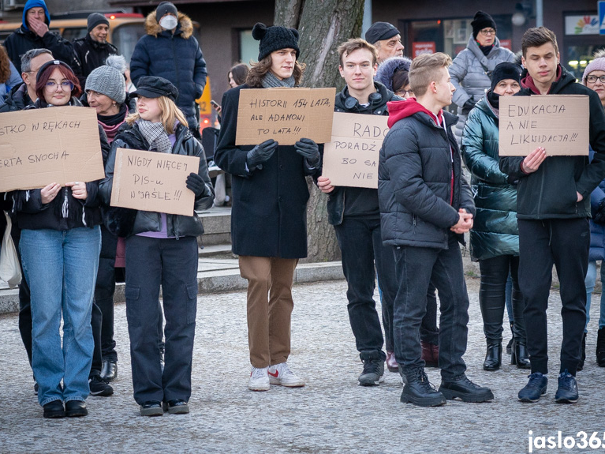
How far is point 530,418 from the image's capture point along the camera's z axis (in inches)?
383

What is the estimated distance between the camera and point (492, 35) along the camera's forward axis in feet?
64.7

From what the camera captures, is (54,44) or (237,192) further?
(54,44)

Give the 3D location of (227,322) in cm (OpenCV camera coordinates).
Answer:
(-62, 80, 1514)

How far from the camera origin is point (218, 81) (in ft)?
150

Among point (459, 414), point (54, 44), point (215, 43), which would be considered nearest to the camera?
point (459, 414)

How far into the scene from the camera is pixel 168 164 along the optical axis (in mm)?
10288

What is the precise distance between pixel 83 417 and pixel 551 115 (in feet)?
10.4

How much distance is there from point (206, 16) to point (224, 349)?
110ft

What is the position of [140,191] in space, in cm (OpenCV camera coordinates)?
(-90, -20, 1015)

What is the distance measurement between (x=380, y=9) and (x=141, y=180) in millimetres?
34084

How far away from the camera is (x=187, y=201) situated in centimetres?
1024

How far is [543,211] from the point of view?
33.8ft

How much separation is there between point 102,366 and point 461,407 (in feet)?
8.81

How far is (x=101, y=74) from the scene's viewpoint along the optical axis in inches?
446

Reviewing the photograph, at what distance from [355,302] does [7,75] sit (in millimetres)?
5682

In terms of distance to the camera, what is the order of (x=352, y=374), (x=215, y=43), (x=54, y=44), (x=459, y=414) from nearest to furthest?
(x=459, y=414) < (x=352, y=374) < (x=54, y=44) < (x=215, y=43)

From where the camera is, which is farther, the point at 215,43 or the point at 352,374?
the point at 215,43

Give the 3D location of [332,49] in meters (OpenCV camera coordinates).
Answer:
(0.32, -1.89, 19.31)

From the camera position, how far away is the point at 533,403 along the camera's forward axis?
405 inches

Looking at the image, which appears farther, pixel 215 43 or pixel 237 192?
pixel 215 43

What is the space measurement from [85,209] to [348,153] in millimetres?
1869

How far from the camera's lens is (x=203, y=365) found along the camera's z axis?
12518mm
